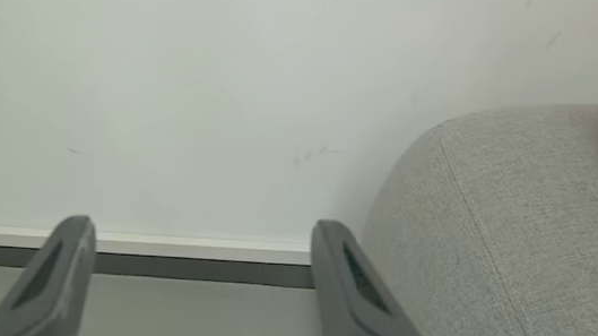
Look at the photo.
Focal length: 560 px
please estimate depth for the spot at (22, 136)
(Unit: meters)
Around 0.638 meters

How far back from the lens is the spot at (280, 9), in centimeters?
Around 57.1 centimeters

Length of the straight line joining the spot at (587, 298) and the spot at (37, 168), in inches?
Around 23.9 inches

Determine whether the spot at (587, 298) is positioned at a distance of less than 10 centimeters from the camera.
No

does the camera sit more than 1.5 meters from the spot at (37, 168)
No

